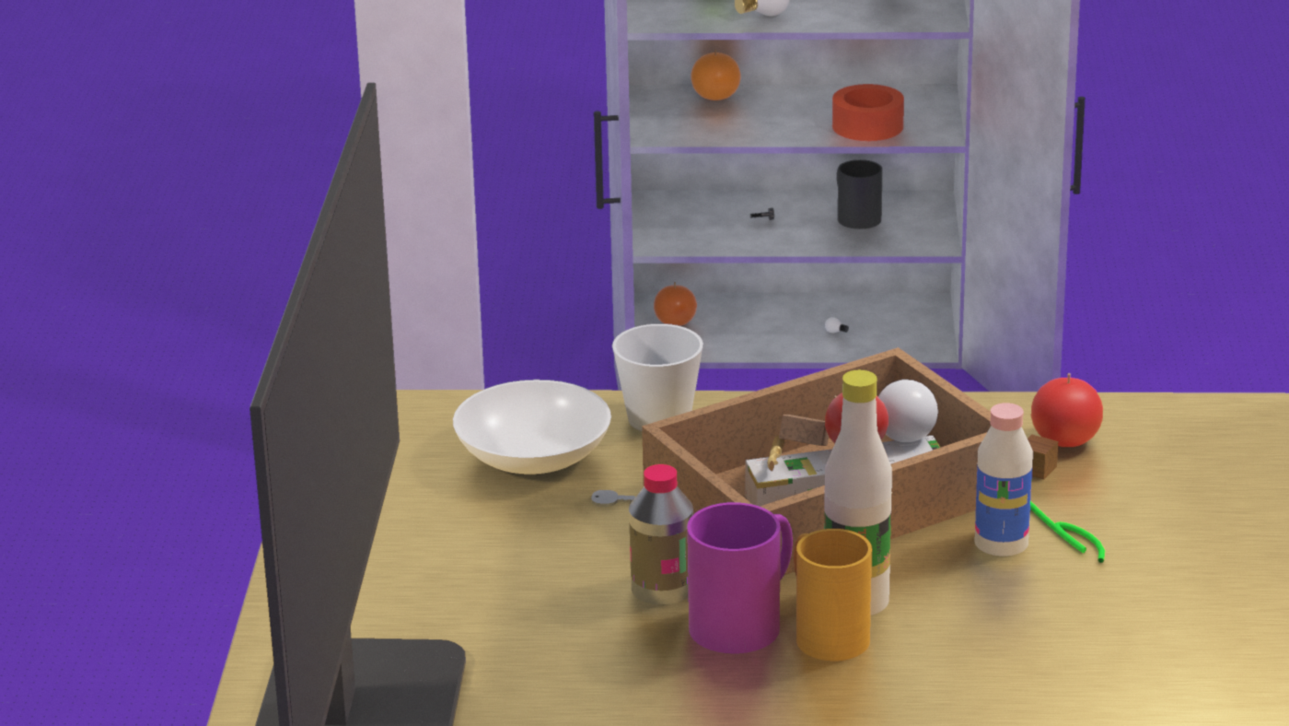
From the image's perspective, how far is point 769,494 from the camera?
9.461 ft

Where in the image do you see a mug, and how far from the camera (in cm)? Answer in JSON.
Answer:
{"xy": [832, 593], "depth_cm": 265.2}

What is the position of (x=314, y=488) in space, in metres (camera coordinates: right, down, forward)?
(-0.259, 0.099, 2.365)

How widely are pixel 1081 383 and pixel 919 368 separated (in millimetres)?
161

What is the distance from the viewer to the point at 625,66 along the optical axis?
426.3cm

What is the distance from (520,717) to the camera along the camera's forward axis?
261.8cm

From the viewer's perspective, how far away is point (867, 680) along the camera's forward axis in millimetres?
2657

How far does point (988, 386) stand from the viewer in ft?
15.411

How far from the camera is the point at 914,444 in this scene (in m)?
2.933

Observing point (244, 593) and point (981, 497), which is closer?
point (981, 497)

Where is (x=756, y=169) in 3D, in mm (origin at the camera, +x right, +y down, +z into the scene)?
(181, -314, 4888)

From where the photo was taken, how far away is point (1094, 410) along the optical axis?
9.776 ft

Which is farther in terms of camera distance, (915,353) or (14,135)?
(14,135)

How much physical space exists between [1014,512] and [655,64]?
6.937 ft

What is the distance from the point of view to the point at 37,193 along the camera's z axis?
542.0cm

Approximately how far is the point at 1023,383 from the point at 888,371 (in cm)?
158.9

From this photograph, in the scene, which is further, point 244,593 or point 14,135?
point 14,135

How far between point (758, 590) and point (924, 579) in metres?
0.204

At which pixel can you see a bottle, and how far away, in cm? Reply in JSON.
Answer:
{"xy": [1004, 484], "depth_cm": 279.7}
